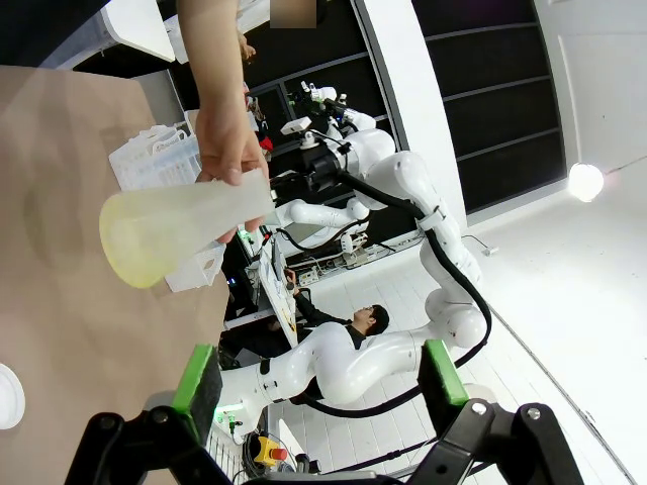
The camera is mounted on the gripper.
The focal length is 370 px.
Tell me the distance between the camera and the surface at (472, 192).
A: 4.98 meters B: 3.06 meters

A

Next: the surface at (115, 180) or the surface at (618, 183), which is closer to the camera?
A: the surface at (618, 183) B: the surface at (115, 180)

B

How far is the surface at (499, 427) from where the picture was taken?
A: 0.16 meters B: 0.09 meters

B

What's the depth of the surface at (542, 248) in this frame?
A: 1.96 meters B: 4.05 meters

B

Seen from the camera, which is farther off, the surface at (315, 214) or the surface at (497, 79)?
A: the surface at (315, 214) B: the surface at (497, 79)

B

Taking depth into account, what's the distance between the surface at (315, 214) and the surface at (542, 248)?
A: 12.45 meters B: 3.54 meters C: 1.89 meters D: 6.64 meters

B

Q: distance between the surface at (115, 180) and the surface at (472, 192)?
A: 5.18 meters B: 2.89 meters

A

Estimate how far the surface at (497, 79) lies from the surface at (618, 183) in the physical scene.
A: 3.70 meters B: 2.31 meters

B

